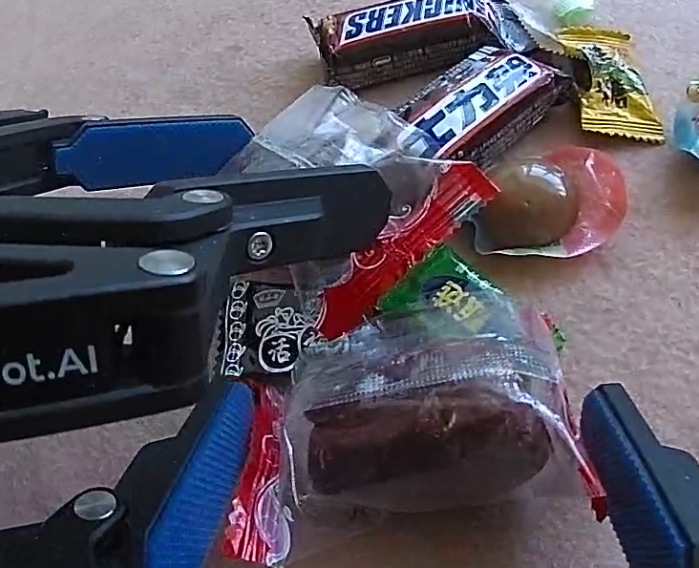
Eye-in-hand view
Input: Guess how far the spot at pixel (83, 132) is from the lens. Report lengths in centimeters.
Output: 14.1 centimeters
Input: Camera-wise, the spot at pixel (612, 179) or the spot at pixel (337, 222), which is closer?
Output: The spot at pixel (337, 222)
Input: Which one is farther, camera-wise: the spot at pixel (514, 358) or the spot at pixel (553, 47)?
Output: The spot at pixel (553, 47)
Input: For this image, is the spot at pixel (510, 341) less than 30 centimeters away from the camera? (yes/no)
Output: Yes
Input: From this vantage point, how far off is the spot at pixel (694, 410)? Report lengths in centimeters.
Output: 12.0 centimeters
